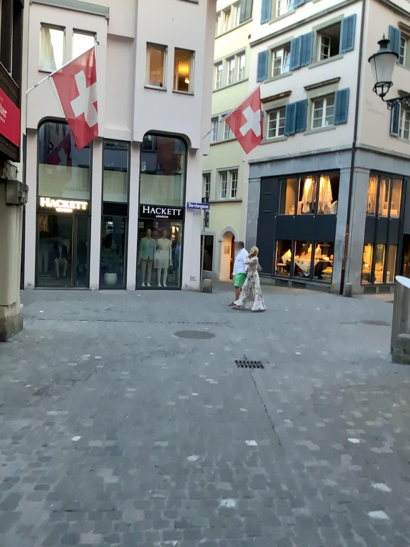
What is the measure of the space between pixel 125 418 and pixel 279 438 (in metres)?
1.28

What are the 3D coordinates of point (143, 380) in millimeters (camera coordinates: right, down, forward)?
(-669, 1235, 4965)

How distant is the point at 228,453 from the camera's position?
3256 mm

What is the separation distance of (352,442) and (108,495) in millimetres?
1995

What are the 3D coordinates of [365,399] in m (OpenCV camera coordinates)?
(1.67, 1.37, 4.70)

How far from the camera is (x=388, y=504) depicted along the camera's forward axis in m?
2.66

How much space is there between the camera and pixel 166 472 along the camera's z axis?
2891 mm

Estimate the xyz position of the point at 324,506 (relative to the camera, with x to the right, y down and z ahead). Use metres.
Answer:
(0.69, 1.37, 2.61)

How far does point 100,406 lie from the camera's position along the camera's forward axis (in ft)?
13.4

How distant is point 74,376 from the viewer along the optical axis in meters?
4.99

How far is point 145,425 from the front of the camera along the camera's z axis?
12.1 feet

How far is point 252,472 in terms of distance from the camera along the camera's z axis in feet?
9.77

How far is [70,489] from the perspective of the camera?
2.61 metres

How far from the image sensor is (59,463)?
2.92 m
